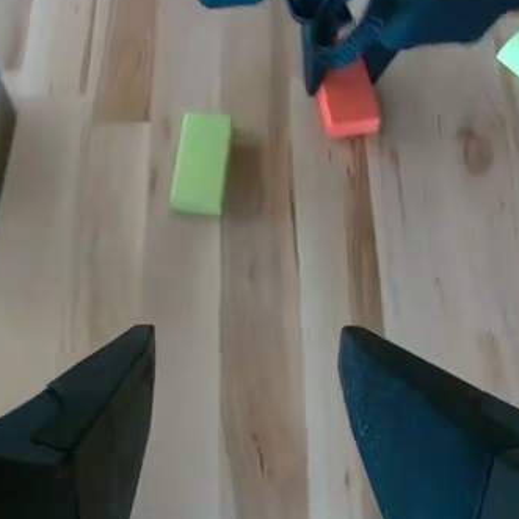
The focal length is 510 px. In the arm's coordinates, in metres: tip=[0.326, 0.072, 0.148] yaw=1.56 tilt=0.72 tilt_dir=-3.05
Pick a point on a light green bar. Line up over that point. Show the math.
Light green bar: pixel (203, 163)
Spot straight below the gripper: (258, 412)
Offset right in the image ≈ -0.027 m
Offset up in the image ≈ 0.138 m
Image right, in the arm's axes = (cos(yaw), sin(yaw)) = (cos(1.56), sin(1.56)) = (0.011, 1.000)
Image up, in the arm's axes = (-sin(yaw), cos(yaw)) = (-1.000, 0.011)
Move = offset right · image right + offset up · image up = -0.027 · (0.011, 1.000) + 0.138 · (-1.000, 0.011) = (-0.138, -0.025) m
Goal = tip + move = (0.326, 0.072) + (-0.138, -0.025) = (0.188, 0.047) m
Distance to move = √((-0.138)² + (-0.025)²) = 0.140 m
Already lined up (within 0.02 m)? 0.140 ≥ 0.02, so no
